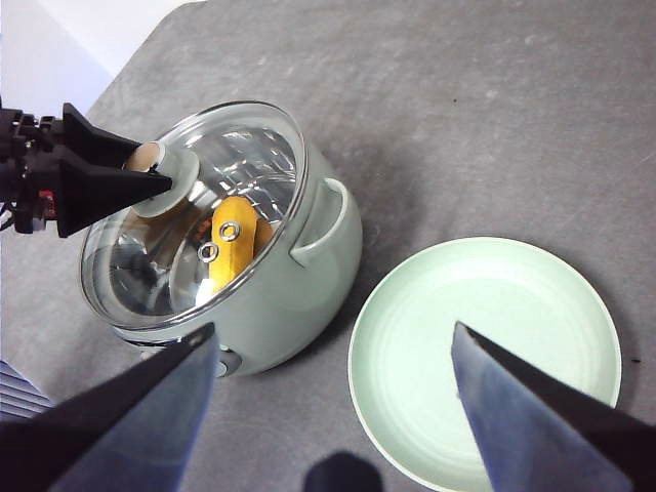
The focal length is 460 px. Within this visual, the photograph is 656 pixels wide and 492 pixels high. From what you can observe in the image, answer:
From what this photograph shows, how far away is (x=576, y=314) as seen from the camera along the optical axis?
13.61 inches

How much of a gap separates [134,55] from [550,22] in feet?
2.903

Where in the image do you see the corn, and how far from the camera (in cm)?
[234,251], 41.6 cm

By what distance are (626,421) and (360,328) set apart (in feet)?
1.084

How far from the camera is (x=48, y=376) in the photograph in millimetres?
592

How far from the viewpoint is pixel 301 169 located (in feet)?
1.206

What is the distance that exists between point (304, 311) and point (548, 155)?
27.3 cm

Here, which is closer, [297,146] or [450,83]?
[297,146]

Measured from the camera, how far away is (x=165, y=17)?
109.2 centimetres

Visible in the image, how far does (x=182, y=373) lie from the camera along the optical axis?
4.05 inches

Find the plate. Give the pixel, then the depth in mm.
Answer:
(431,318), 403 mm

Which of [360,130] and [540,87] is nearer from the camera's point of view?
[540,87]

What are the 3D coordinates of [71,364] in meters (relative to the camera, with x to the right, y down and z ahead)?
(-0.334, 0.151, 0.586)

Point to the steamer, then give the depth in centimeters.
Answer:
[297,298], 37.7 centimeters

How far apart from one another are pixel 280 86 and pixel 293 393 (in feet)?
1.551

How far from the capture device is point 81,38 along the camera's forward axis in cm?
110.5

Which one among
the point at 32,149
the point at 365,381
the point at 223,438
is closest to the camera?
the point at 32,149

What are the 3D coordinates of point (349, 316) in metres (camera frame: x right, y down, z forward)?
(0.012, 0.069, 0.447)

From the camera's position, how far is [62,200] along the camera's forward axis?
332 mm

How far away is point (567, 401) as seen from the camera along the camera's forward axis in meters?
0.088
